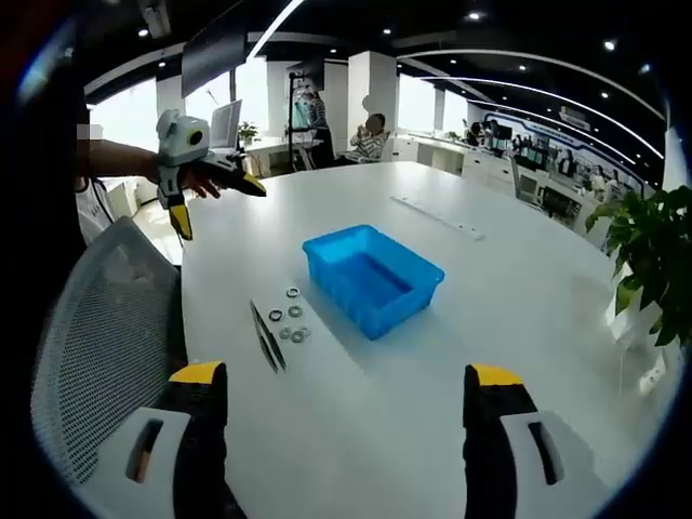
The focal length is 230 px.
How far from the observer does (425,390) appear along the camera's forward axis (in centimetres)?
19.8

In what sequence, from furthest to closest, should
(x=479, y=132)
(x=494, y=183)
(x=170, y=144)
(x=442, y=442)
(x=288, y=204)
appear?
(x=479, y=132) → (x=494, y=183) → (x=288, y=204) → (x=170, y=144) → (x=442, y=442)

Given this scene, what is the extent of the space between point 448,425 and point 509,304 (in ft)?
0.75

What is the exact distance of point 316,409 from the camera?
184mm

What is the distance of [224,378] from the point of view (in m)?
0.09

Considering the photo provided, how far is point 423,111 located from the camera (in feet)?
13.08

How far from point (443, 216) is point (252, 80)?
384.6 centimetres

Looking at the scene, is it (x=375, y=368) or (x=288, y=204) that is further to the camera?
(x=288, y=204)

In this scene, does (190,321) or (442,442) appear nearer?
(442,442)

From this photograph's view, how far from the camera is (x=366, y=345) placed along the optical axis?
0.25 m

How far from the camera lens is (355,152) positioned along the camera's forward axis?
2292 millimetres

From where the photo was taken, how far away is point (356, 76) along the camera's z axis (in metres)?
3.30

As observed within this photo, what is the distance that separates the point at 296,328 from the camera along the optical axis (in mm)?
266

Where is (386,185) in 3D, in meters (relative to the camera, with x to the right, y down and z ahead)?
(0.137, -0.280, 0.769)

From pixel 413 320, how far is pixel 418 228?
27.4 cm

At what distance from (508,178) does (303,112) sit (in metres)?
2.21

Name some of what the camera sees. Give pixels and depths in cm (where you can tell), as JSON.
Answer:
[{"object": "blue container", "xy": [372, 277], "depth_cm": 34.7}, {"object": "mesh chair", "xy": [98, 335]}]

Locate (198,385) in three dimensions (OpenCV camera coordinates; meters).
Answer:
(-0.067, 0.054, 0.076)
